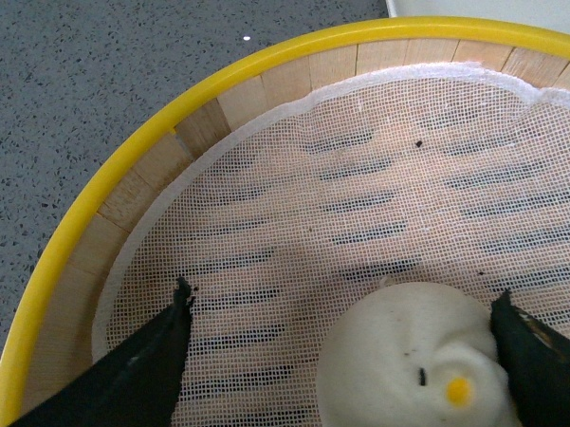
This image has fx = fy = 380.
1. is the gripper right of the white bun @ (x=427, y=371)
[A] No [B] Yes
[A]
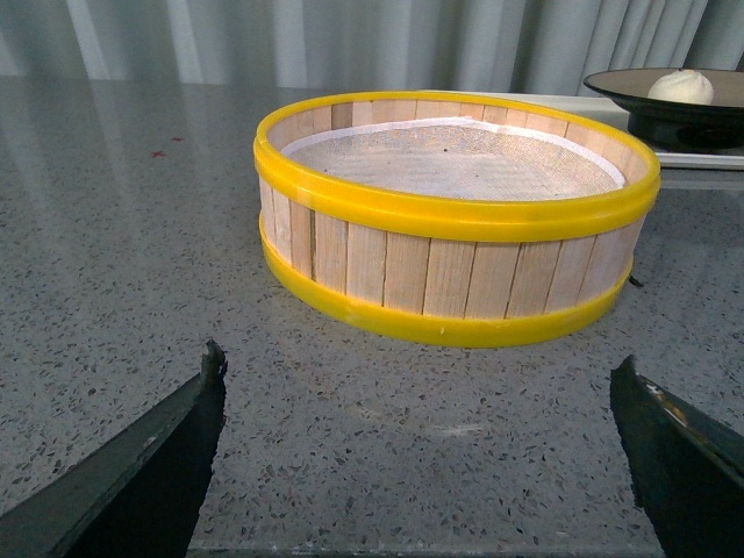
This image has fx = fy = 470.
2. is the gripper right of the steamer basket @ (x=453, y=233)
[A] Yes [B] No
[B]
